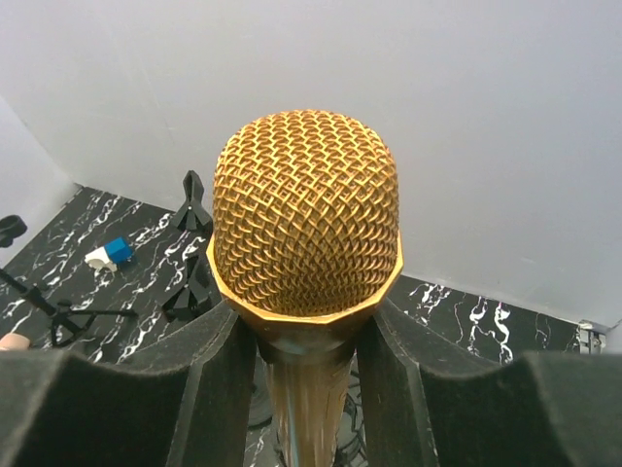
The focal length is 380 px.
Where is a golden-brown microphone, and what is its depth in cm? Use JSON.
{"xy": [305, 247], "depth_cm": 8.4}
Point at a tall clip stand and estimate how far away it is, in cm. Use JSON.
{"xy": [14, 228], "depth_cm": 50.9}
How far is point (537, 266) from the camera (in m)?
0.581
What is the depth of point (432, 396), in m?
0.055
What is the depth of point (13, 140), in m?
0.818
